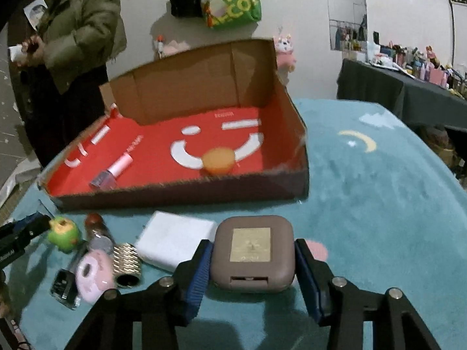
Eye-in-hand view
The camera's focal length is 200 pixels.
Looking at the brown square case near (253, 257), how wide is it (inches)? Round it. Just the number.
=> 2
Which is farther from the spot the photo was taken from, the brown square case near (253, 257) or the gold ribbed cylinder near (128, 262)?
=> gold ribbed cylinder
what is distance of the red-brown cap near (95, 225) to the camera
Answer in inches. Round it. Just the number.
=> 6
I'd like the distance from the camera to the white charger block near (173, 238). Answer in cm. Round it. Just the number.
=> 14
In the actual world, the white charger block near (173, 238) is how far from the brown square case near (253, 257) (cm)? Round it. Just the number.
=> 7
